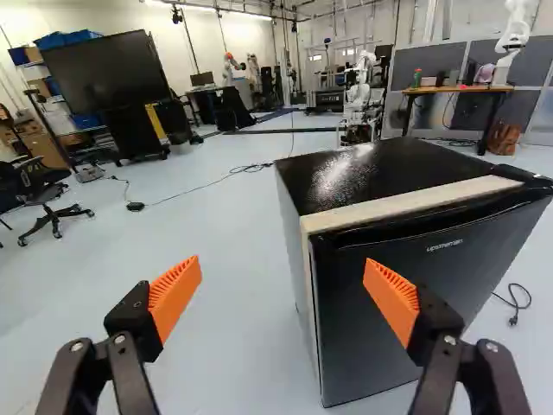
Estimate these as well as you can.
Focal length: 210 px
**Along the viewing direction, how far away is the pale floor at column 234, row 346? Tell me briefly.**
It's roughly 0.97 m from the lens.

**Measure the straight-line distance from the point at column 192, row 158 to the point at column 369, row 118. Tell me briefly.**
Around 3.03 m, point to point.

